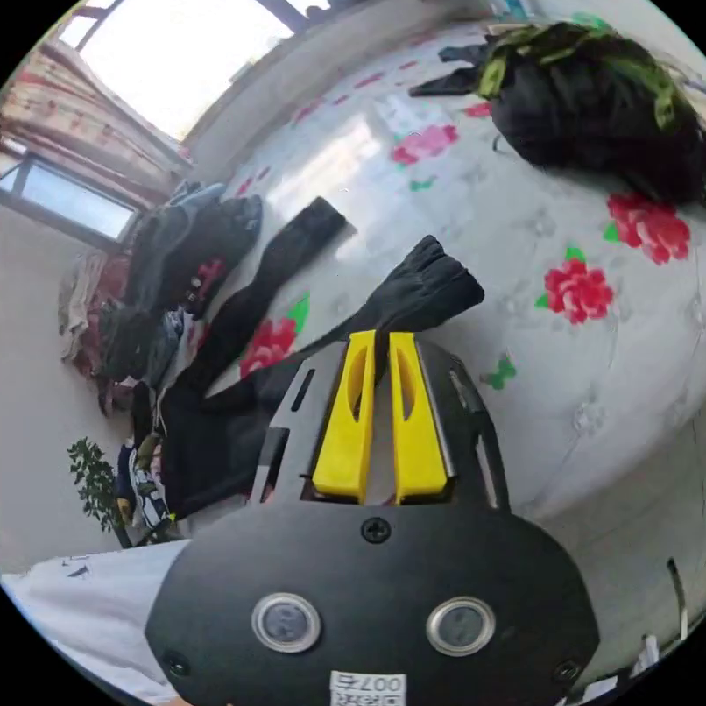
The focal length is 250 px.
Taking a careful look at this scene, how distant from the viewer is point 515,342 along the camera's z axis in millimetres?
239

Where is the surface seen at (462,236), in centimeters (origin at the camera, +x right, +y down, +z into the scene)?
(15.7, -16.6, 30.5)

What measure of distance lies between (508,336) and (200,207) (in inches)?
30.39

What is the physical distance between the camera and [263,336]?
518mm

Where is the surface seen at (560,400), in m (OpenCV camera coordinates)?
(0.213, 0.053, 0.197)

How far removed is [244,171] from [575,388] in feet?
5.55

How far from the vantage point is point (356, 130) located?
562 millimetres

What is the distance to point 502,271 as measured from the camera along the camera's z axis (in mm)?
262

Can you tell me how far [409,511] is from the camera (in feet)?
0.16

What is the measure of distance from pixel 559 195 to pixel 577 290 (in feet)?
0.51

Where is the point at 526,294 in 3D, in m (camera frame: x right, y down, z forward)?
(0.205, -0.066, 0.240)

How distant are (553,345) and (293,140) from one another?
124.2cm

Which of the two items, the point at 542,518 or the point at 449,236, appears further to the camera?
the point at 449,236

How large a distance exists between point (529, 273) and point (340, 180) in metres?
0.50

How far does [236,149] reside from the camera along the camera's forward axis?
1.26m

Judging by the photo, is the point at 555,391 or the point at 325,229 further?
the point at 325,229

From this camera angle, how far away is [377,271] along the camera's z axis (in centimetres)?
37.8

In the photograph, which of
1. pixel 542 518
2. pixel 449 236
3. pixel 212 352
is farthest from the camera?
pixel 212 352

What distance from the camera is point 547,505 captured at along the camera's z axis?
17.6 centimetres

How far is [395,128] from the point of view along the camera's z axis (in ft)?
1.52

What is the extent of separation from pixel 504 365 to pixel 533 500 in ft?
0.50

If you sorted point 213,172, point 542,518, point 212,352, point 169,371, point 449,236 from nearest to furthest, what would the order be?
1. point 542,518
2. point 449,236
3. point 212,352
4. point 169,371
5. point 213,172

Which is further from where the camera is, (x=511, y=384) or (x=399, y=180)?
(x=399, y=180)
